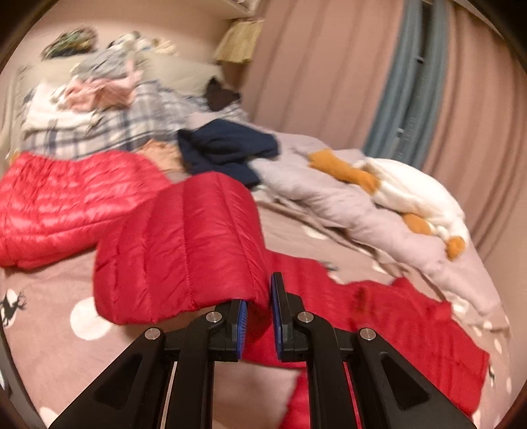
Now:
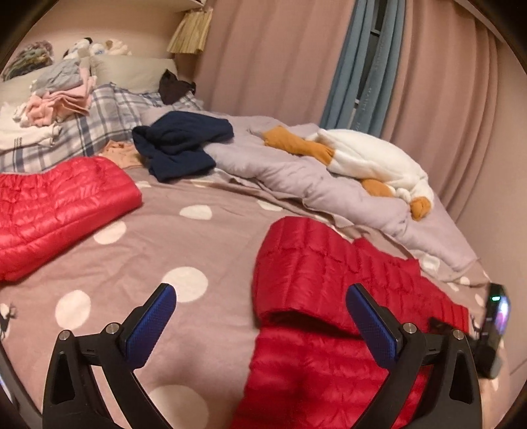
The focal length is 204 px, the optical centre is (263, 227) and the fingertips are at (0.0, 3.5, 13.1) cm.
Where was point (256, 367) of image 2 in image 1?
[294, 406]
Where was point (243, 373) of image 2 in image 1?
[277, 410]
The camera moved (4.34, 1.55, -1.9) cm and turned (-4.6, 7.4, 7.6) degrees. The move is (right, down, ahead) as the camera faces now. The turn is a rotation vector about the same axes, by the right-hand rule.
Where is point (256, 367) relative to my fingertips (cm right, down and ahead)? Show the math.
Same point in image 1: (294, 406)
Lens distortion: too large to triangulate
Depth ~ 18.6 cm
Right of the camera ~ -0.8 cm
Down from the camera ~ 15.4 cm
Offset = (right, down, depth) - fingertips = (-0.8, 15.4, 18.6) - (0.0, 3.5, 13.1) = (-0.8, 11.9, 5.5) cm
Would the fingertips close on that exact spot? no
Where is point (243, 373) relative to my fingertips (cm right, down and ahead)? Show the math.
Same point in image 1: (277, 410)
Lens distortion: too large to triangulate
Depth ~ 19.0 cm
Right of the camera ~ -2.2 cm
Down from the camera ~ 16.7 cm
Offset = (right, down, depth) - fingertips = (-2.2, 16.7, 19.0) - (0.0, 3.5, 13.1) = (-2.2, 13.2, 5.9) cm
Would the fingertips close on that exact spot? no
